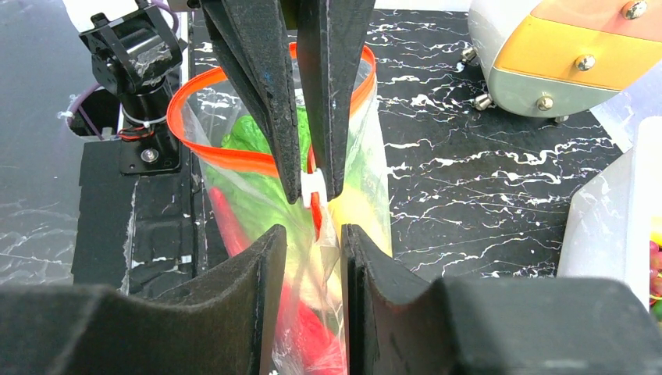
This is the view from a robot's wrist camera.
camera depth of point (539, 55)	0.46 m
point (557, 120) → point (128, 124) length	0.68 m
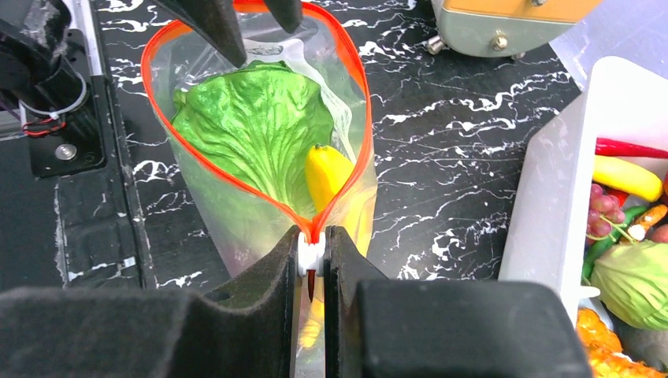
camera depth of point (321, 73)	0.22 m
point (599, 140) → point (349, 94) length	0.44 m
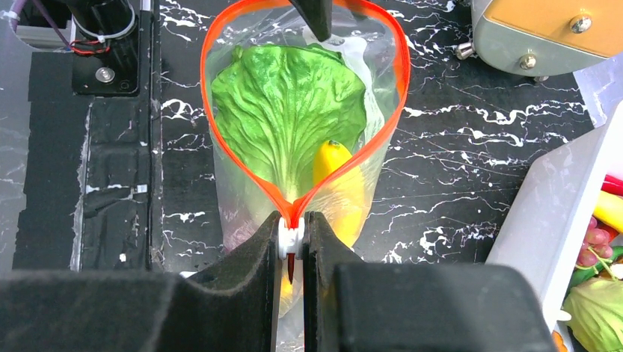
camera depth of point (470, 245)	0.43 m
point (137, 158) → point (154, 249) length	0.11 m
